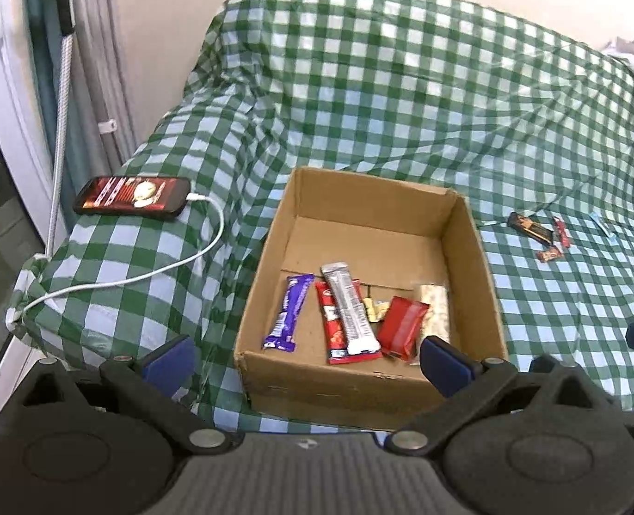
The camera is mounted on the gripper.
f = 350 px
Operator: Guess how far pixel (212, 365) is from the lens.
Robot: 41.8 cm
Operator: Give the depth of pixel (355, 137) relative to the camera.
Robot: 74.9 cm
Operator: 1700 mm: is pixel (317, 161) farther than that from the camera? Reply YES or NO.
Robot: NO
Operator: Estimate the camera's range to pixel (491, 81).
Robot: 66.0 cm
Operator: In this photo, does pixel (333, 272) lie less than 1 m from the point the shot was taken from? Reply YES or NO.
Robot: YES
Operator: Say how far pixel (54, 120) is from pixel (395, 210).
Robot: 86.4 cm
